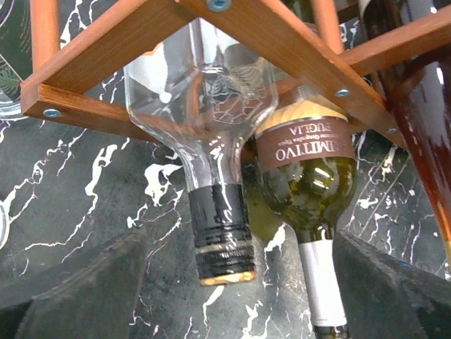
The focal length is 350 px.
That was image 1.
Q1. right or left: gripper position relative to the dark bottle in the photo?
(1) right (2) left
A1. 2

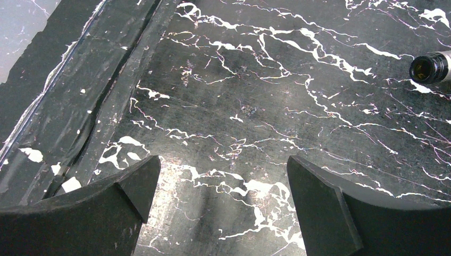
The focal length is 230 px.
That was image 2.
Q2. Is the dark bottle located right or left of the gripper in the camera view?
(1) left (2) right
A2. 2

